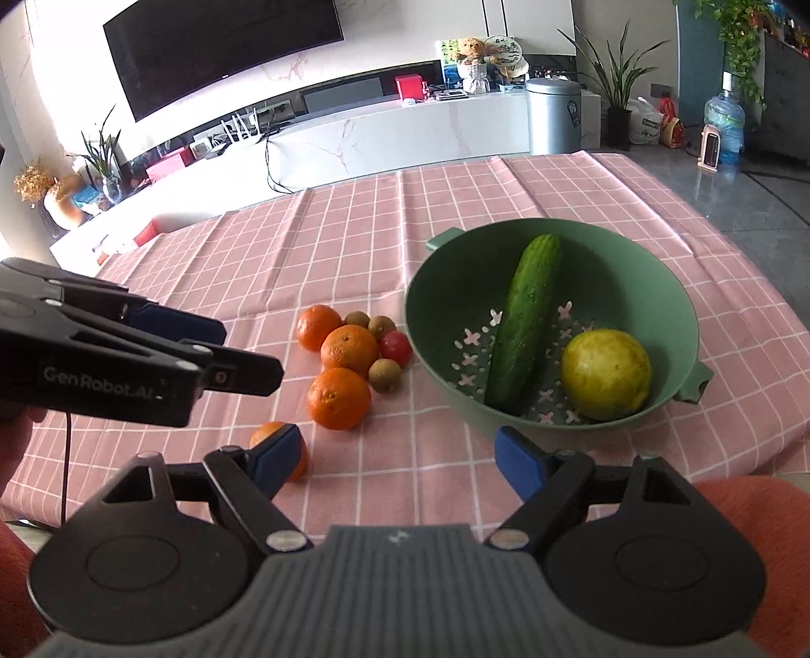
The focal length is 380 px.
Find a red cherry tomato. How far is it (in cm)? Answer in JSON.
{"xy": [395, 345], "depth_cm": 30.2}
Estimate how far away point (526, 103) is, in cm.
145.3
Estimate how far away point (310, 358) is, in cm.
34.1
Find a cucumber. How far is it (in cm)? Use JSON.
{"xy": [521, 341], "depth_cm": 24.7}
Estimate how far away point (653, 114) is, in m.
1.478
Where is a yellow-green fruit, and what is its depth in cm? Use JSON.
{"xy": [606, 371], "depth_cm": 20.7}
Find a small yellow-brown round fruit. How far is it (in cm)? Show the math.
Location: (386, 373)
Edges: (368, 376), (401, 376)
Size in the image = 401 − 368 = 33 px
Actual size ≈ 2.5 cm
Depth = focal length × actual size ÷ size in the image = 380 × 2.5 ÷ 33 = 28.8 cm
